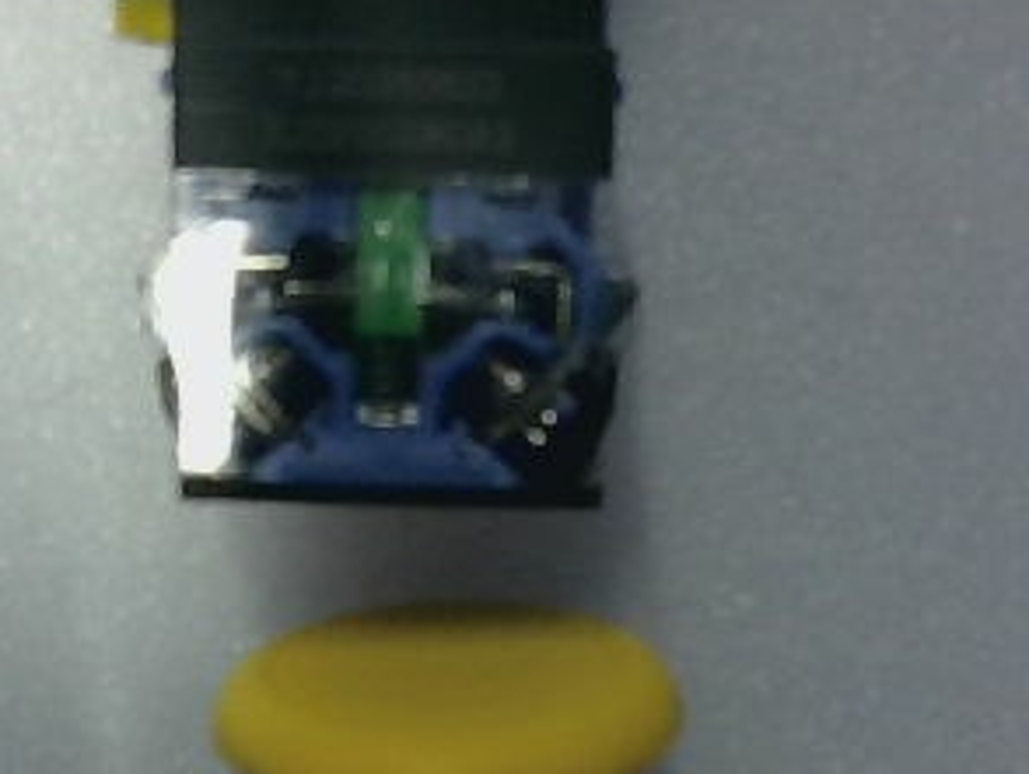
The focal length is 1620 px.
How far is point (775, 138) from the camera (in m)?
0.148
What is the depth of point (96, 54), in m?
0.148
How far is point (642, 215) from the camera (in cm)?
14.9
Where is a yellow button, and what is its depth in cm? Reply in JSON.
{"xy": [411, 709], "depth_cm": 13.3}
